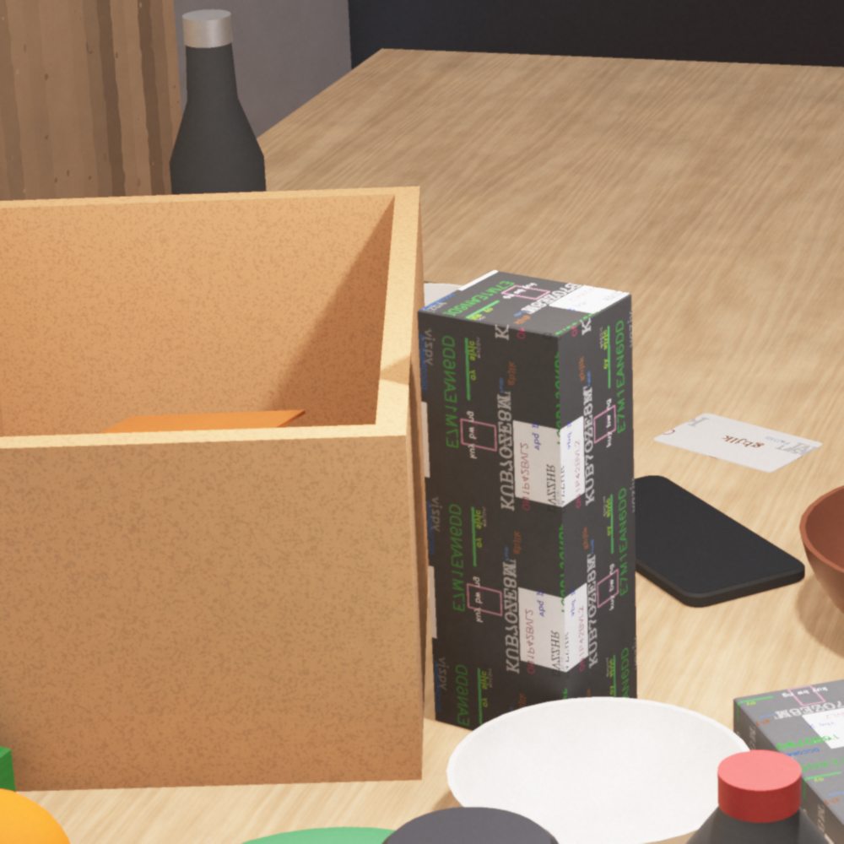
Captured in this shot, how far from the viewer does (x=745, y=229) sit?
2016 mm

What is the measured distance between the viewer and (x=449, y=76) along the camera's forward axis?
97.31 inches

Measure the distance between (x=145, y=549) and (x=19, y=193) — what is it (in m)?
1.198

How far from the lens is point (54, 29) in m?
2.410

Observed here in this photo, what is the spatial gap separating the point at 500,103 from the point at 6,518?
1.227 metres

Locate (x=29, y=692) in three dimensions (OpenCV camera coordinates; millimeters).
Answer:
(-178, 122, 1249)

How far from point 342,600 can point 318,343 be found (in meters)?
0.368

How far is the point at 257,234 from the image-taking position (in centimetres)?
155.2

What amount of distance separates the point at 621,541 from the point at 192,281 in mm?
383

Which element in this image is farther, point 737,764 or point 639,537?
point 639,537

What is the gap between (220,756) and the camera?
1260 mm

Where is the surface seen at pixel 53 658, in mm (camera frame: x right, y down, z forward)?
(-166, 107, 1243)

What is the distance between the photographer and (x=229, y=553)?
122.3cm

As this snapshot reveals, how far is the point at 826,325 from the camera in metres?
1.815

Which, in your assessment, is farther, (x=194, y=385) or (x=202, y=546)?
(x=194, y=385)

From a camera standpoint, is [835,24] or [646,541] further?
[835,24]

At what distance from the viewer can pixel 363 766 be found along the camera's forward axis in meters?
1.261
